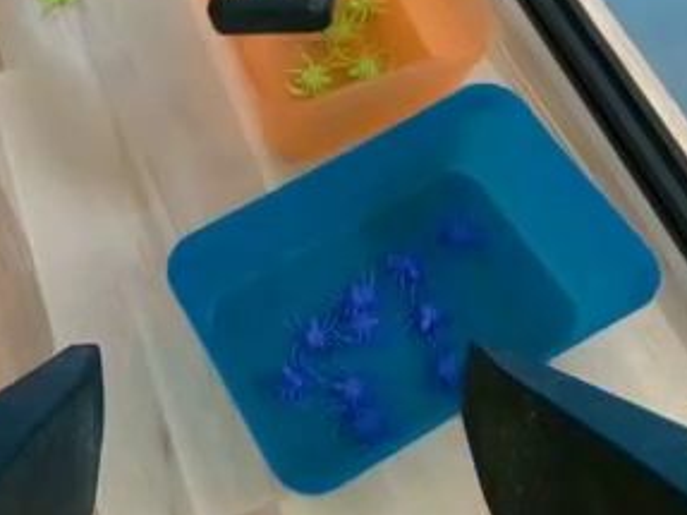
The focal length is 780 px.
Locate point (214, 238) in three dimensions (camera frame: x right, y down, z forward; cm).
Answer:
(-6.1, -0.9, 35.4)

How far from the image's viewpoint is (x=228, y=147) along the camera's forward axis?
1.440 ft

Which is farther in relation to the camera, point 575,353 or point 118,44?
point 118,44

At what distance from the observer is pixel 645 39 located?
153.6 cm

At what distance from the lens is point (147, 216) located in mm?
420

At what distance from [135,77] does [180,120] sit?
0.043 m

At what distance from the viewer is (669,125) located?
1.430ft

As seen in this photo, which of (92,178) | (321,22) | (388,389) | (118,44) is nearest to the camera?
(321,22)

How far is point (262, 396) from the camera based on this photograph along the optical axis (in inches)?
15.00

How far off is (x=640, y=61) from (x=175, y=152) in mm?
262

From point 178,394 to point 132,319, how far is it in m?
0.047

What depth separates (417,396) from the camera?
15.18 inches

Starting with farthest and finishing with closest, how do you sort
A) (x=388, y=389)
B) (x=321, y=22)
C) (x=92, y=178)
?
(x=92, y=178) > (x=388, y=389) > (x=321, y=22)

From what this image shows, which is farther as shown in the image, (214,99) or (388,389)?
(214,99)

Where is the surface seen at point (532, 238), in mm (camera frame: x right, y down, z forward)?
(94, -10, 417)

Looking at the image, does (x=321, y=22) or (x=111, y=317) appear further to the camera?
(x=111, y=317)

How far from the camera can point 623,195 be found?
43.2 centimetres

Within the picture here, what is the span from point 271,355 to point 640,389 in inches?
6.94

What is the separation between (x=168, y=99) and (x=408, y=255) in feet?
0.552

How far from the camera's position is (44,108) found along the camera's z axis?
0.444 meters

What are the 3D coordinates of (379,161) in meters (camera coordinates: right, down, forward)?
(0.016, -0.047, 0.389)

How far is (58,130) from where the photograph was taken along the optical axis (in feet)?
1.440

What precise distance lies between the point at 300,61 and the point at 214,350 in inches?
7.21
